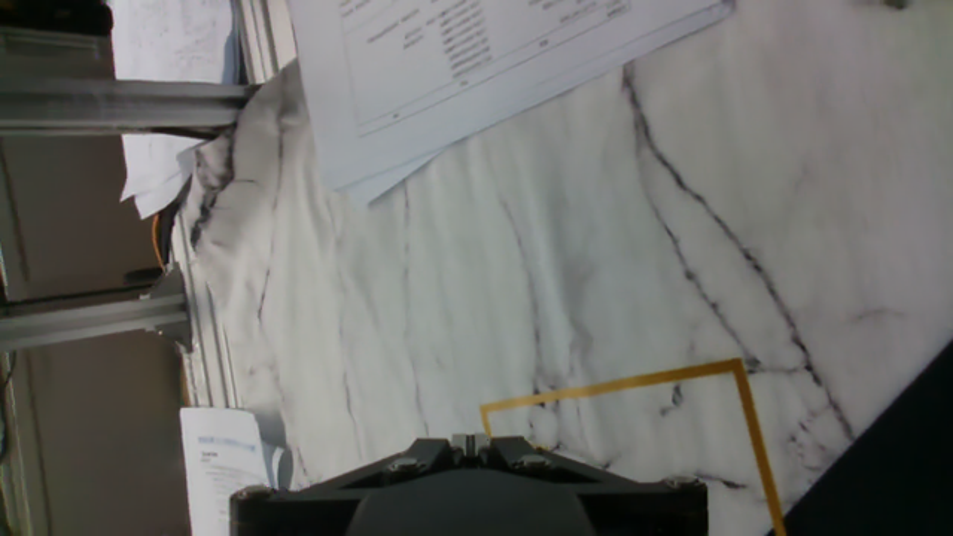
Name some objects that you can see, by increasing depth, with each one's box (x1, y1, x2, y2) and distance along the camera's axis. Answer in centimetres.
1. white printed paper: [290, 0, 730, 189], 42.8 cm
2. metal aluminum profile: [0, 77, 258, 135], 43.7 cm
3. white printed paper: [344, 152, 439, 208], 46.1 cm
4. metal aluminum profile: [235, 0, 296, 83], 54.2 cm
5. white printed paper: [180, 408, 271, 536], 67.7 cm
6. white printed paper: [112, 0, 238, 219], 69.0 cm
7. metal aluminum profile: [0, 293, 188, 351], 69.3 cm
8. metal aluminum profile: [171, 216, 240, 408], 69.3 cm

